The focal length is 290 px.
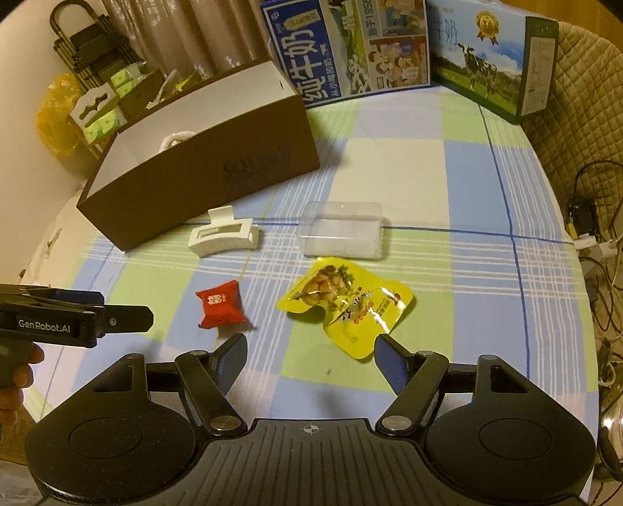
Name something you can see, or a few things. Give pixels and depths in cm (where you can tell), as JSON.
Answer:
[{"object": "brown box", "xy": [203, 171], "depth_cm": 33.7}, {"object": "clear plastic box", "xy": [341, 230]}, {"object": "red snack packet", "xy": [222, 304], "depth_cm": 27.4}, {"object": "yellow snack pouch", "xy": [345, 308], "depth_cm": 25.3}]

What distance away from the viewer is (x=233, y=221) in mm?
334

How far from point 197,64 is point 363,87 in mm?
1515

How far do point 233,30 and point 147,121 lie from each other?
4.094 ft

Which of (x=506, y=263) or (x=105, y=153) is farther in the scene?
(x=105, y=153)

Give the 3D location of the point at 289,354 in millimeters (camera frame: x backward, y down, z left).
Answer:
(-257, 77, 20)

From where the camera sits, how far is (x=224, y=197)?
38.1cm

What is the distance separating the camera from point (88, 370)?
29.1 centimetres

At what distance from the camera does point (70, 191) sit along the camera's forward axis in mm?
1296

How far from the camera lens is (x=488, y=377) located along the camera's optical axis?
0.070 meters

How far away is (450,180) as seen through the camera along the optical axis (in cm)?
32.4

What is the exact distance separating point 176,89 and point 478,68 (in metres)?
1.141

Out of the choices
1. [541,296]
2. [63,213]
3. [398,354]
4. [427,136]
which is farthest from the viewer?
[63,213]

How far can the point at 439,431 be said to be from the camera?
0.052m

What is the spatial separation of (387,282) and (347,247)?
6.3 cm

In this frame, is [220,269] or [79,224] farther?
[79,224]

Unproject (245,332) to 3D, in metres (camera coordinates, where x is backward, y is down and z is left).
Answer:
(-0.279, 0.062, 0.065)

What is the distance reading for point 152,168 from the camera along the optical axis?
1.003 feet
